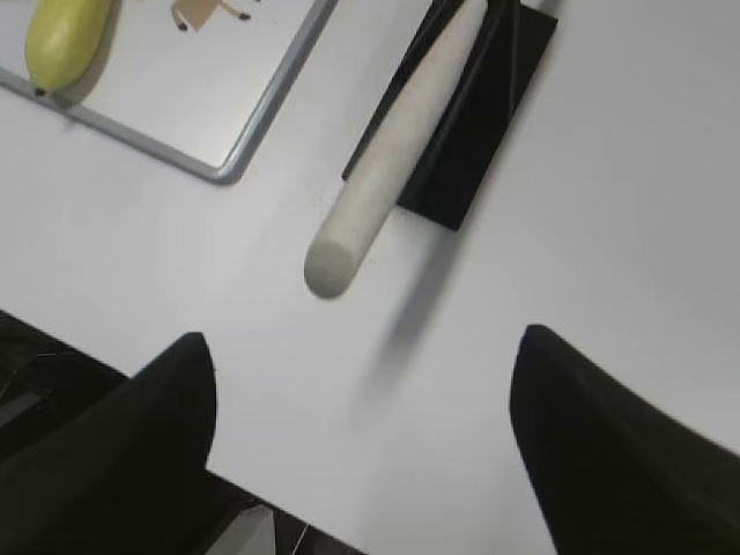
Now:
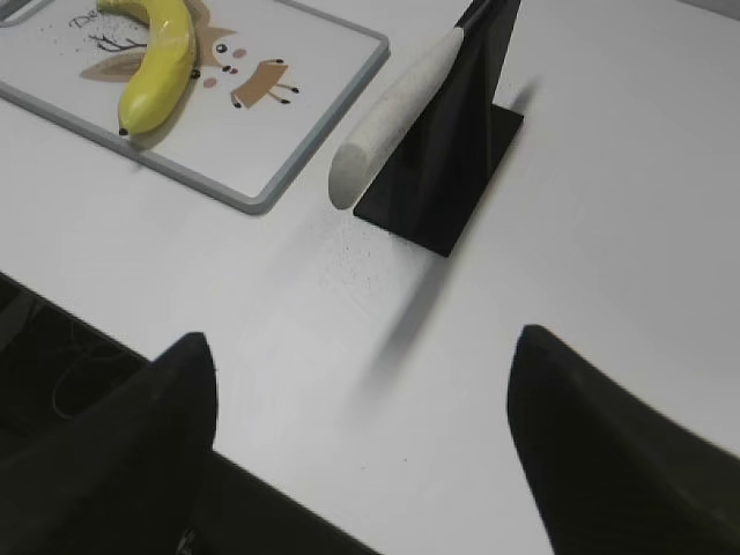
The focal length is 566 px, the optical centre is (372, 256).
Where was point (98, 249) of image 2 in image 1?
[47, 245]
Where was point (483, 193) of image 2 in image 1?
[500, 137]
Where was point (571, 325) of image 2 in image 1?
[596, 309]
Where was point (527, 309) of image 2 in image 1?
[547, 292]
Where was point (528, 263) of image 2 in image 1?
[552, 232]
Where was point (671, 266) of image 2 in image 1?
[719, 226]
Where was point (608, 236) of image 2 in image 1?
[649, 189]
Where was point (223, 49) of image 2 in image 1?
out of view
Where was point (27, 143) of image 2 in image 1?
out of view
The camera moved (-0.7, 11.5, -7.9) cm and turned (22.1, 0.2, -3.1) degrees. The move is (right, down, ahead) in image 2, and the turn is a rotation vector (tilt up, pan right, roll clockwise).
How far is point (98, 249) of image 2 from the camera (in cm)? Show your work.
Match in image 1: (47, 245)
Lens distortion: small
Without the rotation = (47, 245) rotated by (-22.1, -0.2, 3.1) degrees = (18, 454)
Shift in y = 454 - 249 = 205 px
Pixels from centre = 454 - 256 = 198 px
Depth = (focal length * move down - pixels from centre * move ahead) / shift = (566 * 11.5 - 198 * (-7.9)) / 205 = (6509 - (-1564.2)) / 205 = 8073.2 / 205 = 39.4 cm
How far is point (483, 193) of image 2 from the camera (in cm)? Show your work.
Match in image 1: (500, 137)
Lens distortion: small
Without the rotation = (500, 137) rotated by (-22.1, -0.2, 3.1) degrees = (498, 365)
Shift in y = 365 - 193 = 172 px
Pixels from centre = 365 - 256 = 109 px
Depth = (focal length * move down - pixels from centre * move ahead) / shift = (566 * 11.5 - 109 * (-7.9)) / 172 = (6509 - (-861.1)) / 172 = 7370.1 / 172 = 42.8 cm
